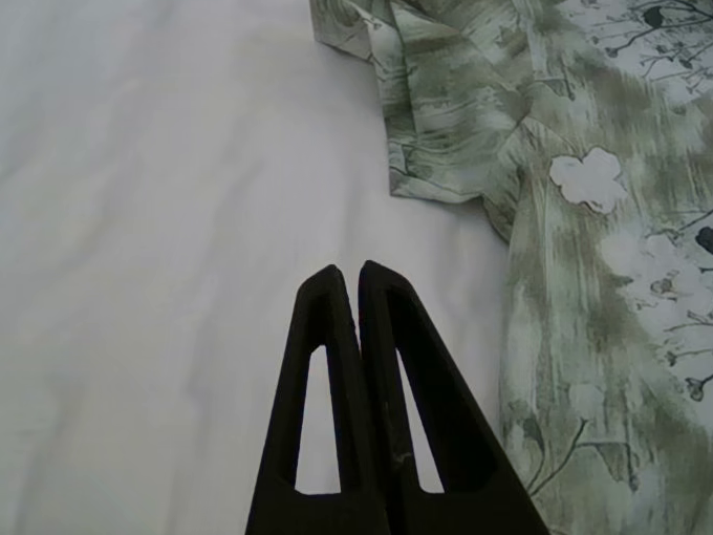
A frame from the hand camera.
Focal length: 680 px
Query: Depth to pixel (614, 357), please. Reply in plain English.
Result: The estimated depth of pixel (614, 357) from the camera is 12.2 inches.
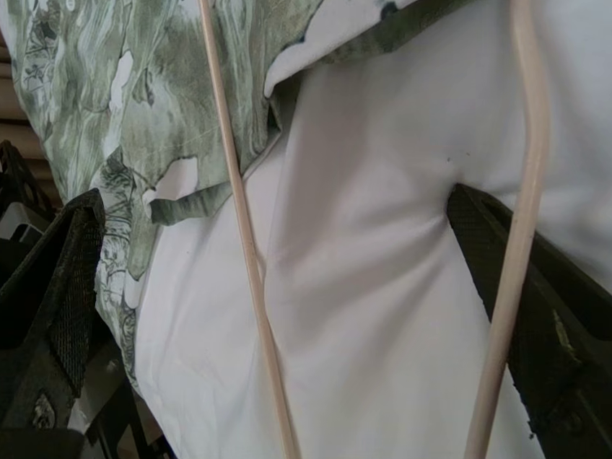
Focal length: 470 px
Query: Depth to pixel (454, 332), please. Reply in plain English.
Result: The estimated depth of pixel (454, 332) from the camera is 4.2 inches.
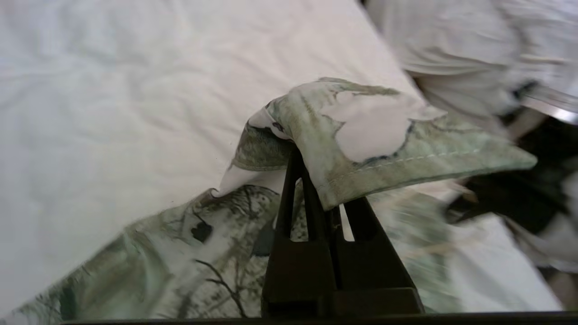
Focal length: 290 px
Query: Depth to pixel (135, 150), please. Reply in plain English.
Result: The estimated depth of pixel (135, 150) from the camera is 14.9 inches.
